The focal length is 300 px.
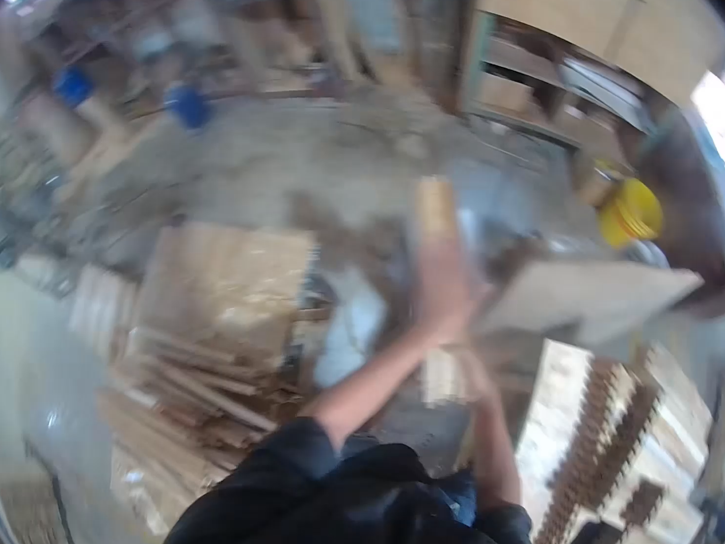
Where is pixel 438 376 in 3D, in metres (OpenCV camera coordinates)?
(0.140, 0.189, 0.515)

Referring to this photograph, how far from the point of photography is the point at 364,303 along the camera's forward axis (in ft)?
4.964

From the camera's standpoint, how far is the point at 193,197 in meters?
1.579

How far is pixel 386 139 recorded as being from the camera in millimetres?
1712

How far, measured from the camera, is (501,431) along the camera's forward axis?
431 millimetres

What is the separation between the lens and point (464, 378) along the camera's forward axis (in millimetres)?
509

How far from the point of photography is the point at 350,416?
38.8cm

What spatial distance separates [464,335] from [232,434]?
57.7 cm

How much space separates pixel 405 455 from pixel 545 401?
1.115ft

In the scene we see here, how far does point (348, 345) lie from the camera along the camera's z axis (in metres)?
1.375

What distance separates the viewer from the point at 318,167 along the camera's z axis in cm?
167.6

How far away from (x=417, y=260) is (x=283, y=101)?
1499mm

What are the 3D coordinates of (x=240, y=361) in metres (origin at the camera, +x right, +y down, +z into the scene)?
(-0.316, 0.228, 0.714)

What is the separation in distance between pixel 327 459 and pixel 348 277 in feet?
4.209

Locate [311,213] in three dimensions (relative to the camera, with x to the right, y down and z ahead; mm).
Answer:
(-273, -321, 1607)

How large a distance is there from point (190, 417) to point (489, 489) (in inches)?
27.22

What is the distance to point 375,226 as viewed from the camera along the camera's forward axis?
5.464ft
